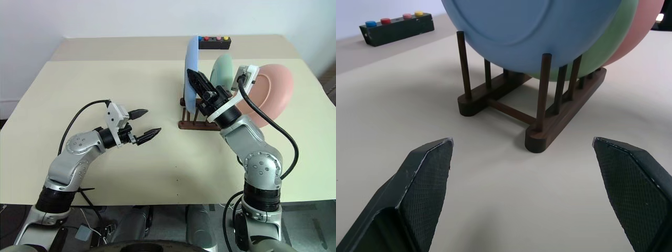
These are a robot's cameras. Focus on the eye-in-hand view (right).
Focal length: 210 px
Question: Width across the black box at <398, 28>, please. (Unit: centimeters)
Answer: about 5.2cm

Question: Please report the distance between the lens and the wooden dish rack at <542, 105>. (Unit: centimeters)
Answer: about 20.0cm

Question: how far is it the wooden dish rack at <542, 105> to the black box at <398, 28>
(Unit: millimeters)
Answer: about 492mm

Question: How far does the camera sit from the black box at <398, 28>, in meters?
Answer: about 0.515m

